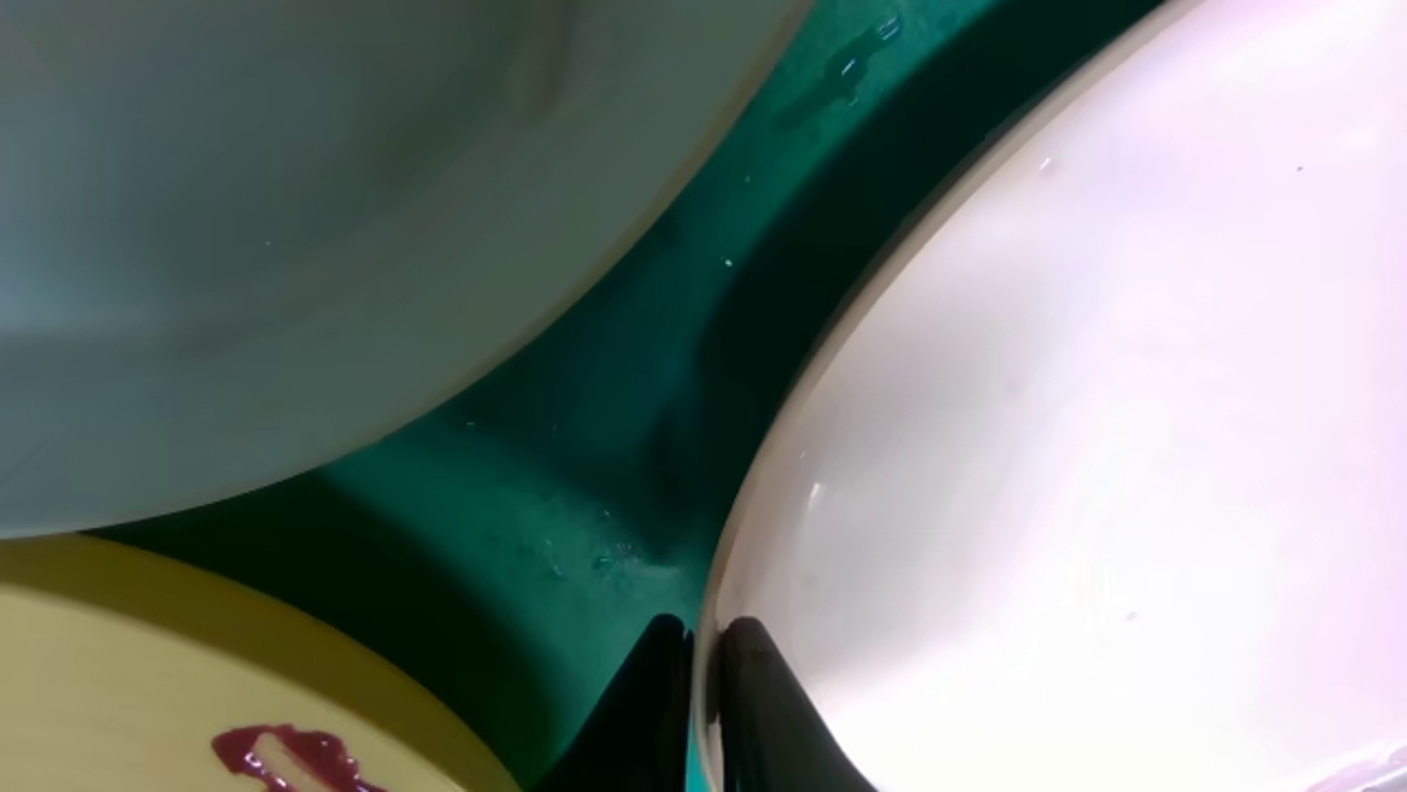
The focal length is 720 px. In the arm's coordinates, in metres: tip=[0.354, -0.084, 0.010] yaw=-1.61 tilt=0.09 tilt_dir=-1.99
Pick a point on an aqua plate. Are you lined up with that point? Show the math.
Aqua plate: pixel (308, 199)
Where the gripper would land: (694, 587)
Error right in the picture ≈ -0.040 m
Error up in the picture ≈ 0.057 m
Picture right, in the arm's axes = (cos(yaw), sin(yaw)) = (cos(-1.61), sin(-1.61)) = (-0.039, -0.999)
Picture up, in the arm's axes = (-sin(yaw), cos(yaw)) = (0.999, -0.039)
Move = error right × picture right + error up × picture up = -0.040 × (-0.039, -0.999) + 0.057 × (0.999, -0.039) = (0.059, 0.038) m
Goal = tip + move = (0.354, -0.084) + (0.059, 0.038) = (0.413, -0.046) m
Length of the move = √(0.059² + 0.038²) = 0.070 m
Lined up (within 0.02 m)? 0.070 ≥ 0.02, so no
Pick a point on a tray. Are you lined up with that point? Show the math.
Tray: pixel (594, 476)
Where the gripper would land: (694, 587)
Error right in the picture ≈ -0.013 m
Error up in the picture ≈ 0.020 m
Picture right, in the arm's axes = (cos(yaw), sin(yaw)) = (cos(-1.61), sin(-1.61)) = (-0.039, -0.999)
Picture up, in the arm's axes = (-sin(yaw), cos(yaw)) = (0.999, -0.039)
Move = error right × picture right + error up × picture up = -0.013 × (-0.039, -0.999) + 0.020 × (0.999, -0.039) = (0.020, 0.012) m
Goal = tip + move = (0.354, -0.084) + (0.020, 0.012) = (0.374, -0.072) m
Length of the move = √(0.020² + 0.012²) = 0.023 m
Lined up (within 0.02 m)? 0.023 ≥ 0.02, so no
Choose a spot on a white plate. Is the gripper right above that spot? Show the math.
White plate: pixel (1102, 419)
Where the gripper would land: (694, 587)
Error right in the picture ≈ 0.060 m
Error up in the picture ≈ 0.024 m
Picture right, in the arm's axes = (cos(yaw), sin(yaw)) = (cos(-1.61), sin(-1.61)) = (-0.039, -0.999)
Picture up, in the arm's axes = (-sin(yaw), cos(yaw)) = (0.999, -0.039)
Move = error right × picture right + error up × picture up = 0.060 × (-0.039, -0.999) + 0.024 × (0.999, -0.039) = (0.022, -0.061) m
Goal = tip + move = (0.354, -0.084) + (0.022, -0.061) = (0.376, -0.145) m
Length of the move = √(0.022² + (-0.061)²) = 0.065 m
Lined up (within 0.02 m)? 0.065 ≥ 0.02, so no
